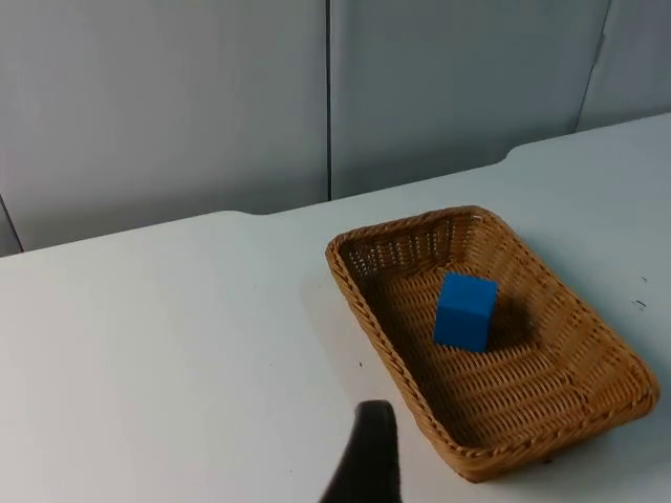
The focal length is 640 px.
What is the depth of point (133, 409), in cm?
57.7
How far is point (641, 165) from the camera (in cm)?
88.5
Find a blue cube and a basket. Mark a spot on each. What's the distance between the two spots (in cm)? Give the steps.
Blue cube: pixel (467, 299), depth ≈ 59.1 cm
Basket: pixel (556, 381), depth ≈ 58.2 cm
Offset in the image plane ≈ 10.7 cm
Depth offset = 59.1 − 58.2 = 0.9 cm
Straight-line distance = √(offset in the image plane² + depth offset²) = √(10.7² + 0.9²) = 10.7 cm
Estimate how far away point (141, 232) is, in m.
0.776
